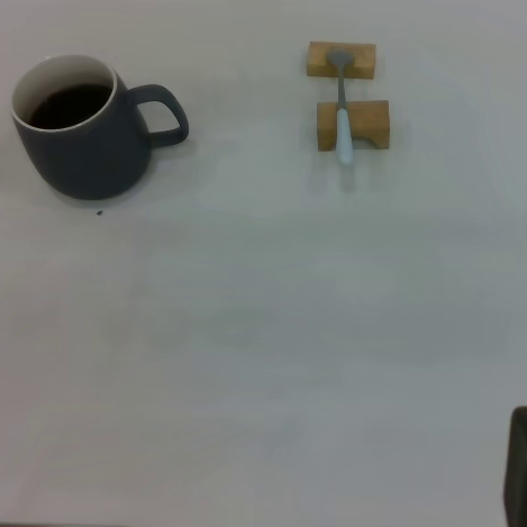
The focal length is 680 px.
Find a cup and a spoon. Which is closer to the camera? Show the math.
Cup: pixel (82, 138), depth ≈ 51.4 cm
Spoon: pixel (342, 110), depth ≈ 58.1 cm
Compare the depths: 51.4 < 58.1
Answer: cup
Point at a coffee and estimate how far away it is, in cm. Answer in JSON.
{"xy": [65, 103], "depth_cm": 55.4}
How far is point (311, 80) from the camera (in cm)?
63.9
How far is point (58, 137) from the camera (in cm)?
50.3
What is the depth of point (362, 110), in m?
0.59
